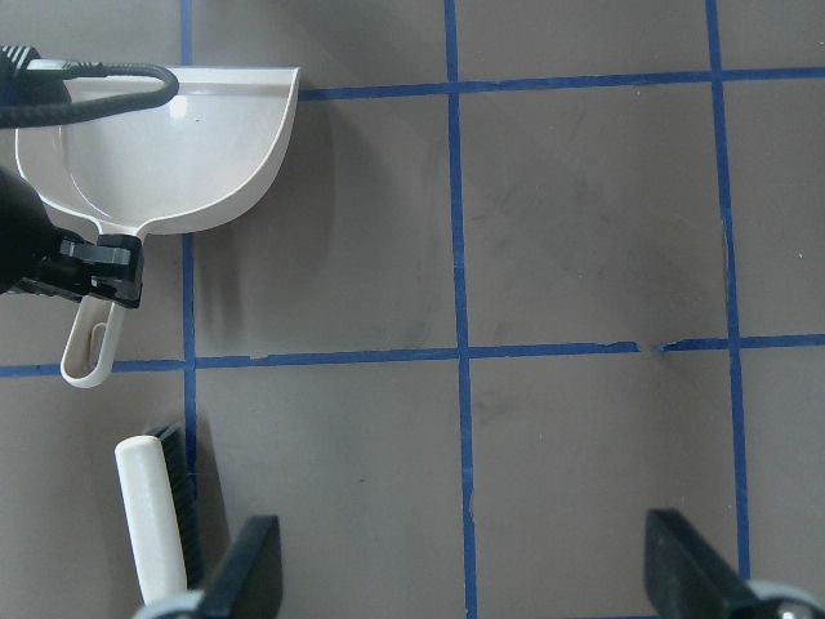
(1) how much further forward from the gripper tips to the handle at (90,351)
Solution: 0.290 meters or so.
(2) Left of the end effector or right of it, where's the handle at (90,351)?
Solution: The answer is left.
